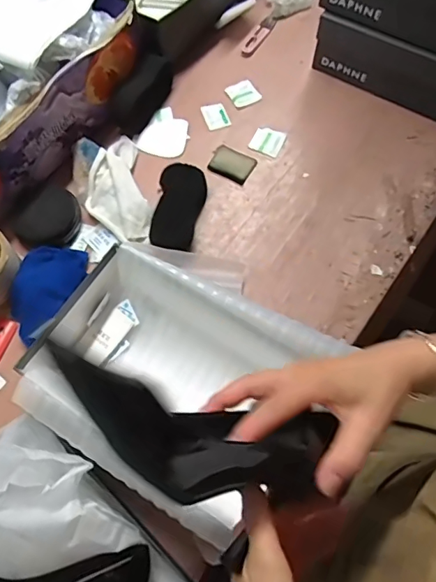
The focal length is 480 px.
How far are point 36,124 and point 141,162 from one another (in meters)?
0.162

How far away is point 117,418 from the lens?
0.288m

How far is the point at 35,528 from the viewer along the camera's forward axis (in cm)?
41.2

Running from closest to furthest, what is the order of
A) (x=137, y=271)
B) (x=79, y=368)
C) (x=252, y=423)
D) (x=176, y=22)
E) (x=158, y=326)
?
1. (x=79, y=368)
2. (x=252, y=423)
3. (x=137, y=271)
4. (x=158, y=326)
5. (x=176, y=22)

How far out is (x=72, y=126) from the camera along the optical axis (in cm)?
64.2

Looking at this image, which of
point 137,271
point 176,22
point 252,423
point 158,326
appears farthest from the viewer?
point 176,22

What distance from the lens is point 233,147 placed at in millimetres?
696

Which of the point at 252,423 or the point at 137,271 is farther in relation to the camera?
the point at 137,271

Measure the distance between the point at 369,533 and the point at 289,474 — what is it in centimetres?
11.8

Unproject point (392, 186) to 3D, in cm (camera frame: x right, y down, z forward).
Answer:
(23.4, -14.2, 66.6)

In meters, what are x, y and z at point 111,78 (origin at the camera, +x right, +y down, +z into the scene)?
(-0.149, -0.296, 0.651)

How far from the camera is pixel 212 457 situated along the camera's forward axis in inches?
12.52

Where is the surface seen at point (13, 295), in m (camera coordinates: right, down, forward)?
(-0.254, 0.005, 0.578)

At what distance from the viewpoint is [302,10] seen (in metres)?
0.798

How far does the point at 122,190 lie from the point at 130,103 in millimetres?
149

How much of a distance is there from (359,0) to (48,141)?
44.7 cm

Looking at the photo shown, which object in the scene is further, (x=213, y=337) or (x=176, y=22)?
(x=176, y=22)

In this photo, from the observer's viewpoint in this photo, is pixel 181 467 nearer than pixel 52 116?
Yes

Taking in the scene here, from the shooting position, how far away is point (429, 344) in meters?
0.390

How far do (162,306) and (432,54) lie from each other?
48.1 centimetres

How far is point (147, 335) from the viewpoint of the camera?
1.918ft

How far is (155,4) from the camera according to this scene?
797 mm

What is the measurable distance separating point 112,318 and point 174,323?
7.5 cm
